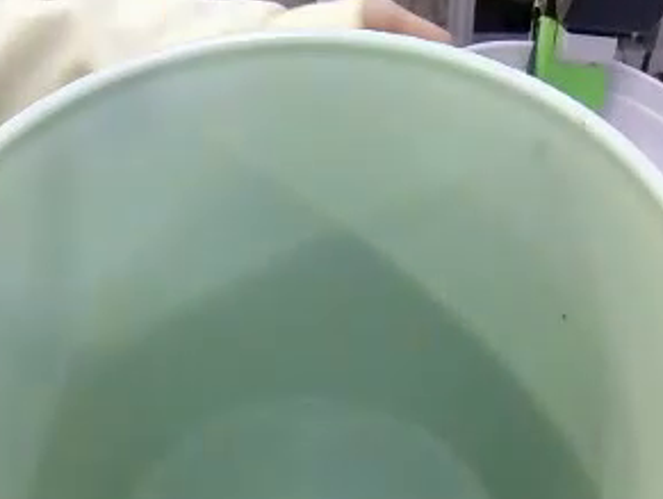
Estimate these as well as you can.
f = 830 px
Of the two, point [434, 488] and point [156, 190], which one is farther back?
[A] point [156, 190]
[B] point [434, 488]
Answer:
B
Which one's further back, the sage green cup at [299, 418] or point [137, 96]?
[A] the sage green cup at [299, 418]
[B] point [137, 96]
Answer:
A
What's the distance to point [199, 440] from the camera position?
[A] 30.8 centimeters
[B] 15.1 centimeters
Answer:
B
Would point [142, 313] be more than 27 centimeters from the camera in this shot?
[A] Yes
[B] No
Answer:
B
I'd like the distance from the camera to point [265, 213].
[A] 7.6 centimeters
[B] 12.9 centimeters
[C] 4.4 centimeters
[D] 2.6 centimeters
Answer:
B
Where along the depth axis is point [231, 242], counting from the camera?
[A] 13.0 centimeters
[B] 7.9 centimeters
Answer:
A
How much distance lies between point [434, 488] and point [199, 440], point to point?
[A] 10.0 centimeters
[B] 4.6 centimeters
Answer:
B
